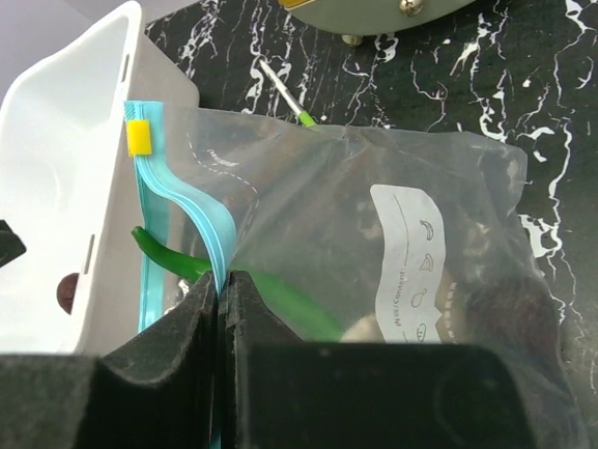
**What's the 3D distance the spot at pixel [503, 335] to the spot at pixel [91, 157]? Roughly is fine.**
Around 25 in.

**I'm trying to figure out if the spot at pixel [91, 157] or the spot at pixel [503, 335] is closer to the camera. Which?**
The spot at pixel [503, 335].

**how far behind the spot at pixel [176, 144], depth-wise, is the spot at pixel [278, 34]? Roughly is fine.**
Around 16 in.

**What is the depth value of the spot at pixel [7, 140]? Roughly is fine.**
Around 24 in.

